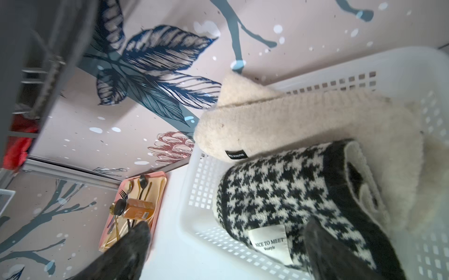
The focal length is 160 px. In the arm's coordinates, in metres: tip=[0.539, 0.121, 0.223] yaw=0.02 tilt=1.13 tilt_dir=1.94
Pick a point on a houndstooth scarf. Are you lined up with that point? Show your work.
Houndstooth scarf: at (279, 193)
Where the gripper would land if it went straight down: (289, 236)
Offset right in the image ~ 0.003 m
Offset up in the image ~ 0.041 m
Image right, in the arm's axes = (cos(yaw), sin(yaw)) = (cos(0.02), sin(0.02)) = (1.000, 0.020)
Image up, in the arm's axes = (-sin(yaw), cos(yaw)) = (-0.020, 1.000)
Move = offset right * image right + offset up * image up = 0.003 * (1.000, 0.020) + 0.041 * (-0.020, 1.000) = (0.002, 0.041) m
Target = tip + move = (0.539, 0.121) + (0.002, 0.041) = (0.541, 0.162) m
Distance to move = sqrt(0.002**2 + 0.041**2) = 0.041 m
Lined up (within 0.02 m)? 0.041 >= 0.02, so no
